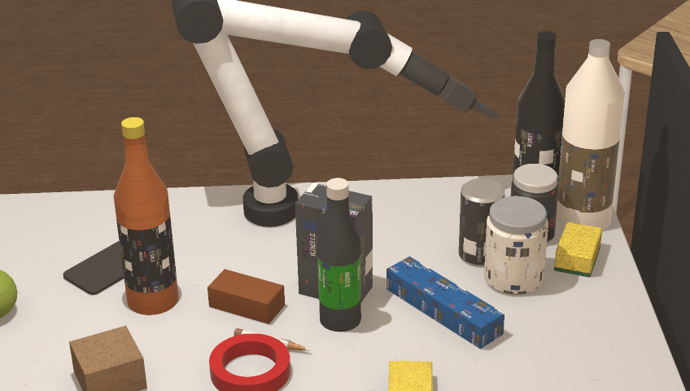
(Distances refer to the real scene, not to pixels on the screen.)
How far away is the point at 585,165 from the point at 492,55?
1997mm

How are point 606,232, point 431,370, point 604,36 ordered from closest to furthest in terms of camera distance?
point 431,370
point 606,232
point 604,36

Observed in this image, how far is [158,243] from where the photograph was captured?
190.3 centimetres

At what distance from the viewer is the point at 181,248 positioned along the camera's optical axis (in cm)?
210.4

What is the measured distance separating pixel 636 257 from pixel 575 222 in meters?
0.277

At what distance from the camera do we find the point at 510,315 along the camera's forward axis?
6.390 feet

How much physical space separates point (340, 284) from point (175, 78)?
7.071 ft

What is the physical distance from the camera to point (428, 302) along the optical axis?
193.6 centimetres

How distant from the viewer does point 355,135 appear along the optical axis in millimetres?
3628

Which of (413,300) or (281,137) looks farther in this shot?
(281,137)

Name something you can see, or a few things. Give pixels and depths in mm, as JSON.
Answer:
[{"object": "sponge", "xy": [578, 249], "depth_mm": 2021}, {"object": "bottle", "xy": [540, 111], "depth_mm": 2068}]

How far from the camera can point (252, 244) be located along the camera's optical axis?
6.922ft

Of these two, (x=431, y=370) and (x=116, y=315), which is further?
(x=116, y=315)

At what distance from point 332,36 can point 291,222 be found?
1.017 feet

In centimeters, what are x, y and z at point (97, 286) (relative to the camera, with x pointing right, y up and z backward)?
(-37.1, -13.6, -201.0)

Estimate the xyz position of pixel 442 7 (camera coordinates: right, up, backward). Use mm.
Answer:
(312, 601, -4307)

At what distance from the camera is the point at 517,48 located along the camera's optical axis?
13.301 feet

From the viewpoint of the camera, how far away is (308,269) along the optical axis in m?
1.966
